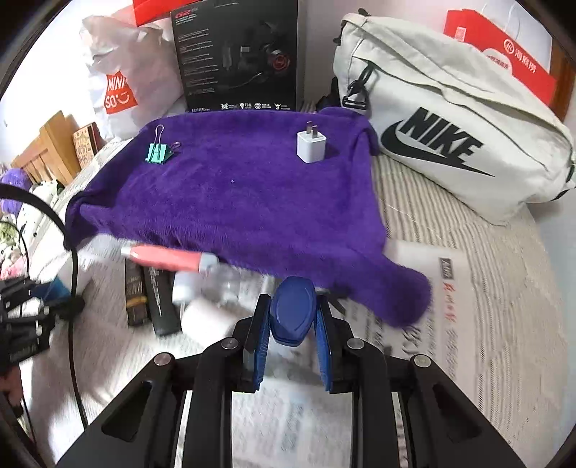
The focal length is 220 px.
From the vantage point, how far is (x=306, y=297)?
102mm

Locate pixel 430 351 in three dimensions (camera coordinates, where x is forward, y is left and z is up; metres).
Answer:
(0.124, -0.099, -0.077)

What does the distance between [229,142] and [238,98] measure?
0.12m

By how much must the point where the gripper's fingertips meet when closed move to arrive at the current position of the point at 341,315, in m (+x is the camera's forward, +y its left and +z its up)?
(0.017, -0.033, -0.013)

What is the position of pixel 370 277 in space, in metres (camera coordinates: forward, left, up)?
(0.129, -0.048, -0.020)

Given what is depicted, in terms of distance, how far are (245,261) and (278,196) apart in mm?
80

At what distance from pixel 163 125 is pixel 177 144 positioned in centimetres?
5.3

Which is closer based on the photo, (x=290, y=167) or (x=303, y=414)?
(x=303, y=414)

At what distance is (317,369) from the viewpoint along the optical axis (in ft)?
0.41

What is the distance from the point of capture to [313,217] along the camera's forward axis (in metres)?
0.19

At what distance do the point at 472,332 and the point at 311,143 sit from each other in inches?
9.40

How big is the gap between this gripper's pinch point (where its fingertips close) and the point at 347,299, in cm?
4.5

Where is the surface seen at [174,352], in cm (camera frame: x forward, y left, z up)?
(12.7, 8.4, -7.7)

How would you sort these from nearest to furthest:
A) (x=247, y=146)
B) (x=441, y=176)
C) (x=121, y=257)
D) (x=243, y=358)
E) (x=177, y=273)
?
(x=243, y=358) < (x=177, y=273) < (x=121, y=257) < (x=441, y=176) < (x=247, y=146)

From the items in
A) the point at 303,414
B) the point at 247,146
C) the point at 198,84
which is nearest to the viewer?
the point at 303,414

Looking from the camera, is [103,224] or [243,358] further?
[103,224]

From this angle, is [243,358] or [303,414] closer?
[243,358]

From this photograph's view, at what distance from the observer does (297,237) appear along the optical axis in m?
0.18

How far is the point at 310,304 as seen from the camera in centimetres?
10.0

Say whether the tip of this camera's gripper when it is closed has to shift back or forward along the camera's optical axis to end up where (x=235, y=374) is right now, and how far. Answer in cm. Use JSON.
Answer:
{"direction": "back", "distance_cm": 6.4}

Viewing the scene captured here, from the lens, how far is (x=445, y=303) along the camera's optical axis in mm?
142

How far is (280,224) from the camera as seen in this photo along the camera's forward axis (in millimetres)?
186

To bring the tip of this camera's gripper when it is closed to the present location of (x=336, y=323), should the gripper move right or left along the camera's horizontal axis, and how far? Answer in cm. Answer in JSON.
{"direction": "right", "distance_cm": 1.8}

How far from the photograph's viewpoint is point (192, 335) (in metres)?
0.12

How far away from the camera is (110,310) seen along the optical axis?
0.461 feet

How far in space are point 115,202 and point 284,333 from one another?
0.881 feet

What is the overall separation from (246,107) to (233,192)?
0.712 feet
